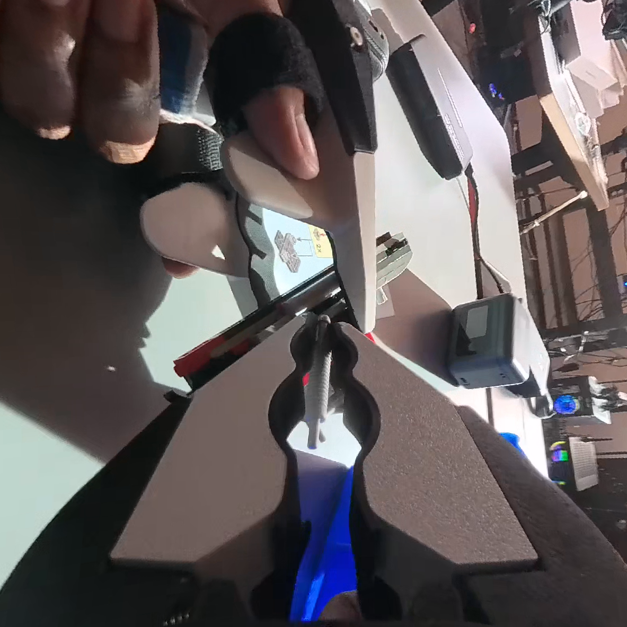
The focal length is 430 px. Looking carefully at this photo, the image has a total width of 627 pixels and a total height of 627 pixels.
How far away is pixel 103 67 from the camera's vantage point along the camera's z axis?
0.441 ft

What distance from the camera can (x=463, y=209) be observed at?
1.616ft

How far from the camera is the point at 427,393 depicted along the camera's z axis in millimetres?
98

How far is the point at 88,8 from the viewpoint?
0.13 meters

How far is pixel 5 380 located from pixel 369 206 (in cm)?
13.9

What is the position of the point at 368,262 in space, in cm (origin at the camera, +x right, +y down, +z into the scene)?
(2.1, -1.8, 16.0)

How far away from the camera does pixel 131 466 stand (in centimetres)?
7.7

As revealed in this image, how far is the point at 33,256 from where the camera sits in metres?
0.16

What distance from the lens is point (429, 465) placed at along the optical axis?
0.08m

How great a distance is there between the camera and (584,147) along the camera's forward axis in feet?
4.24

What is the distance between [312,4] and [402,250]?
9.7 cm

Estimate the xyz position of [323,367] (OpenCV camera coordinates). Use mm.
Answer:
(4, 21, 157)

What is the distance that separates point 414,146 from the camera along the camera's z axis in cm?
43.0

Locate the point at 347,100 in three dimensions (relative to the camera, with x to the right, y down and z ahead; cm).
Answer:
(1.3, -7.3, 15.9)
